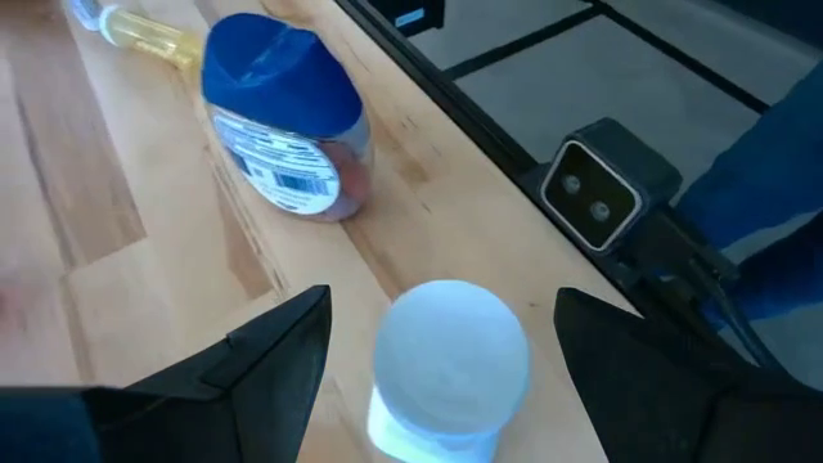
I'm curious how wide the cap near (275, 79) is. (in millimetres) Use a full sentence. The physical width of the cap near (275, 79) comes out to 38 millimetres.
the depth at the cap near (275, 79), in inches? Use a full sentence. From where the picture was taken, the cap near (275, 79) is about 6.0 inches away.
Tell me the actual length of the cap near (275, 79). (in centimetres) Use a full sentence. A ruler laid along the cap near (275, 79) would read about 6.1 centimetres.
